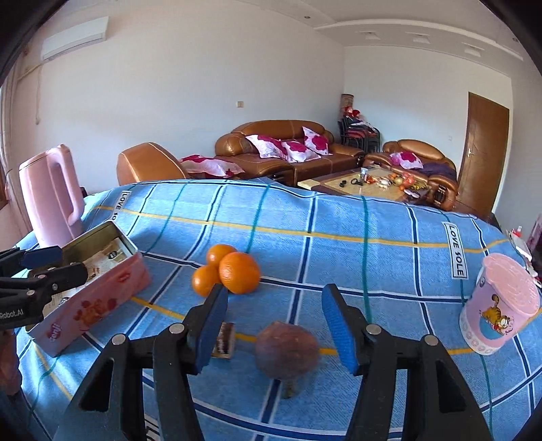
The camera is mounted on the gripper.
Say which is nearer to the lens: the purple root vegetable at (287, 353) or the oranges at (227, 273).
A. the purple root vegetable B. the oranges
A
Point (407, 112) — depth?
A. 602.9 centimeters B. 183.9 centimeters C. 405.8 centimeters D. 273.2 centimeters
D
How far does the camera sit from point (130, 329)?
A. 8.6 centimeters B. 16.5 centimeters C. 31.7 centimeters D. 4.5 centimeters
B
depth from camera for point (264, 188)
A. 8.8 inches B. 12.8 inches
B
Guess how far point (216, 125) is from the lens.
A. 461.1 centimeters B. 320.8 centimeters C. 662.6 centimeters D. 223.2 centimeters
D
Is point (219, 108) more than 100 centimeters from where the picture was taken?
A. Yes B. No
A
